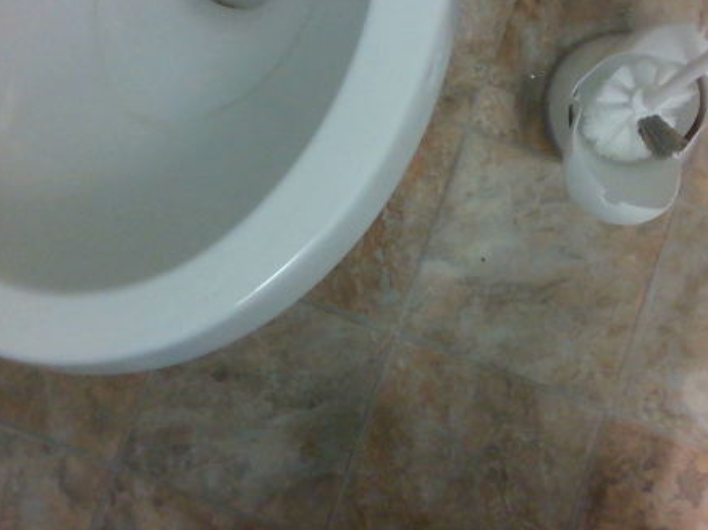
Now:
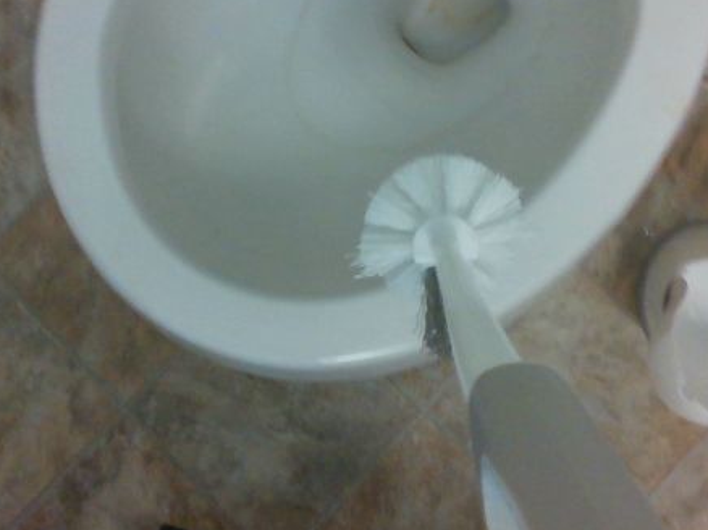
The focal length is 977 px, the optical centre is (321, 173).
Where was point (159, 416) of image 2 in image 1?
[152, 457]
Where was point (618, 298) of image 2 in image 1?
[532, 148]
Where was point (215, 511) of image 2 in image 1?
[246, 521]
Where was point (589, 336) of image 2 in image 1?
[520, 195]
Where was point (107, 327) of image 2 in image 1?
[65, 397]
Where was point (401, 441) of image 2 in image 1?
[391, 374]
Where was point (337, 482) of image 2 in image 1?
[348, 440]
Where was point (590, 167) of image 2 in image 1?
[386, 24]
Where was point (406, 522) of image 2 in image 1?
[429, 447]
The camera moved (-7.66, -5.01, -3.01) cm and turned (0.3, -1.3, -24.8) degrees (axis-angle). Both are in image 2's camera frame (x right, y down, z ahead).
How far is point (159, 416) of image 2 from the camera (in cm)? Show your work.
Same point in image 1: (152, 457)
Lens distortion: small
Corrected for the turn = (152, 457) rotated by (-0.3, 1.3, 24.8) degrees = (70, 369)
Parallax in x = 70 - 159 = -89 px
Pixels from centre = 70 - 321 = -251 px
Depth = (focal length * move right - pixels from centre * move ahead) / parallax = (977 * (-7.66) - (-251) * (-3.01)) / (-89) = (-7483.82 - 755.51) / (-89) = -8239.33 / (-89) = 92.6 cm
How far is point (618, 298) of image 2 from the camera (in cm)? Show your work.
Same point in image 1: (532, 148)
Lens distortion: small
Corrected for the turn = (532, 148) rotated by (-0.3, 1.3, 24.8) degrees = (545, 249)
Parallax in x = 545 - 618 = -73 px
Pixels from centre = 545 - 321 = 224 px
Depth = (focal length * move right - pixels from centre * move ahead) / parallax = (977 * (-7.66) - 224 * (-3.01)) / (-73) = (-7483.82 - (-674.24)) / (-73) = -6809.58 / (-73) = 93.3 cm
